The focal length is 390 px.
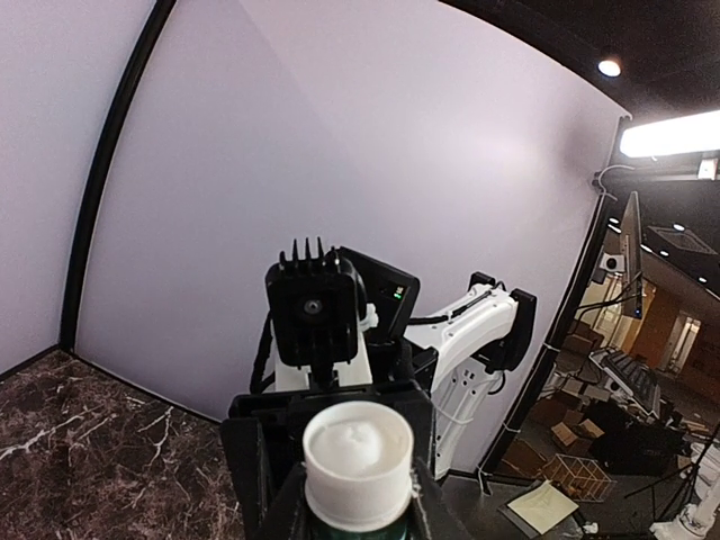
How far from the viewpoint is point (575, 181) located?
68.4cm

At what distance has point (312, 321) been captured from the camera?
0.165 metres

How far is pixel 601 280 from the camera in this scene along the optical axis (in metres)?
0.698

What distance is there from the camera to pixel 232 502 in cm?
50.0

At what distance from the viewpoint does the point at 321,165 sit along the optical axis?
68.4cm

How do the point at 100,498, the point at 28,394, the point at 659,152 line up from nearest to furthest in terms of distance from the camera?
1. the point at 100,498
2. the point at 659,152
3. the point at 28,394

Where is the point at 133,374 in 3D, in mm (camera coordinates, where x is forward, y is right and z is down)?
(750, -485, 228)

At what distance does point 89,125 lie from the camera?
0.594m

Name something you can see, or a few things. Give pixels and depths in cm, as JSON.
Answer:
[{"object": "glue stick", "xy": [360, 450], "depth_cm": 6.8}]

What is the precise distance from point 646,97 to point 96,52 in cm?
309.2

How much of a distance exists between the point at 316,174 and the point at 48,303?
0.622 m

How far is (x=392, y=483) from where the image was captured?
66mm

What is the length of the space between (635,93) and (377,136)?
259.1 centimetres

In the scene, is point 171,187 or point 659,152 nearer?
point 659,152

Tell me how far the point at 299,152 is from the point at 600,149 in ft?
2.039

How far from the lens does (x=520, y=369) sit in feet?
2.469

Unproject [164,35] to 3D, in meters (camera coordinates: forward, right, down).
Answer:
(0.636, -0.386, -0.491)

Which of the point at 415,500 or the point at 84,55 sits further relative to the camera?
the point at 84,55
